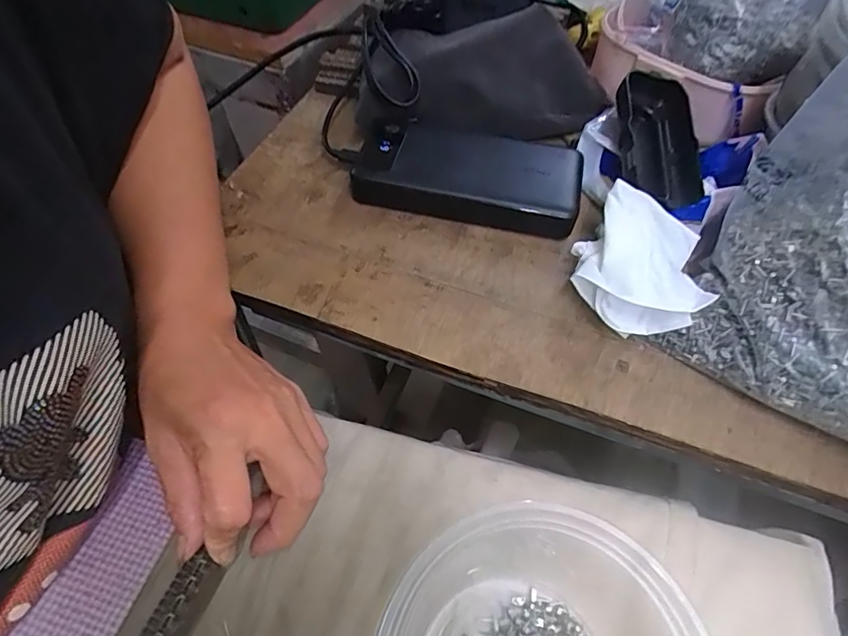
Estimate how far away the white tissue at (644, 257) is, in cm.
30.7
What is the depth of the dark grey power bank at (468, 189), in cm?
35.9
